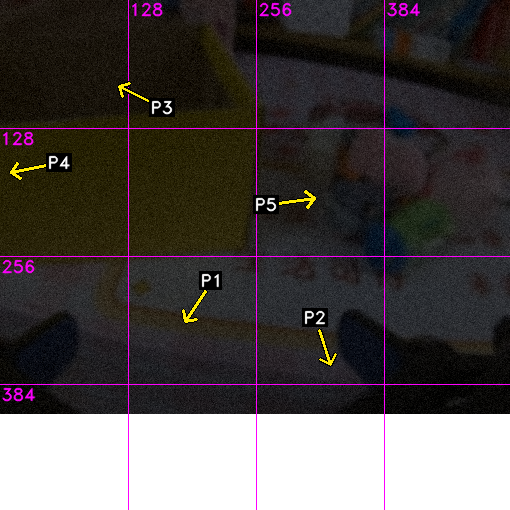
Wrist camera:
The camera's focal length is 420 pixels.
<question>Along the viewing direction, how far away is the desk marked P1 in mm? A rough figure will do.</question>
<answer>261</answer>
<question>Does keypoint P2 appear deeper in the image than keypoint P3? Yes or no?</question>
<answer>No</answer>
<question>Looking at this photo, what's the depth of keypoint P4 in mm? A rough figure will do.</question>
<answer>232</answer>
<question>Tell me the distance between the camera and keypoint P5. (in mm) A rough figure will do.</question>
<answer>382</answer>
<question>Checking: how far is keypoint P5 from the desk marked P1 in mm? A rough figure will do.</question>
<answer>176</answer>
